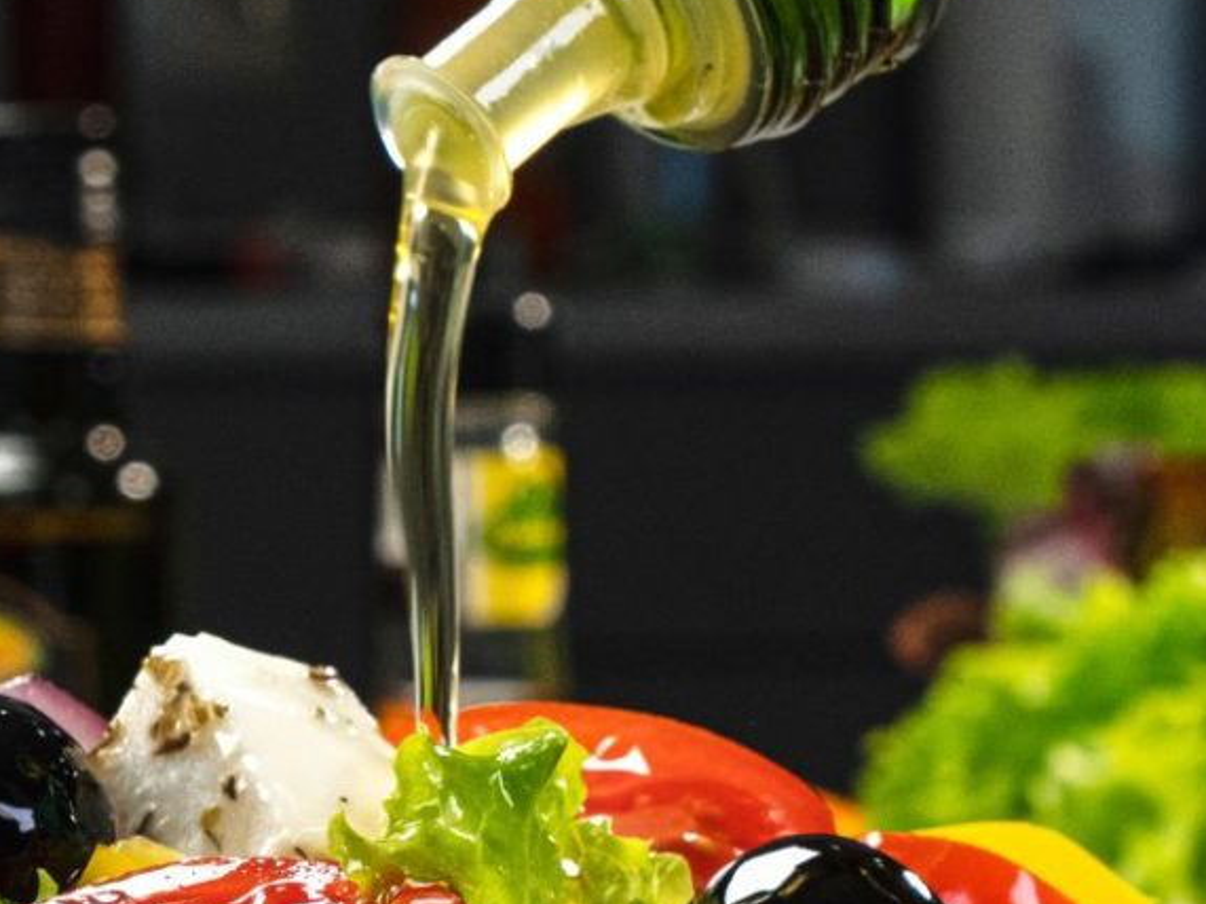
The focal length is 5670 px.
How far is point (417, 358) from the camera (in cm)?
55.6
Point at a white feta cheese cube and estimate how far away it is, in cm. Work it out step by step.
Position in the image: (239, 752)
Edge pixels: (106, 738), (391, 771)
Size in the image = sqrt((391 - 106)**2 + (771 - 738)**2) = 287 px
Actual size ~ 2.6 cm
Depth = focal length * actual size / size in the image = 5670 * 2.6 / 287 = 51.4 cm
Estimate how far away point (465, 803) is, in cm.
48.7
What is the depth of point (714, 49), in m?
0.544
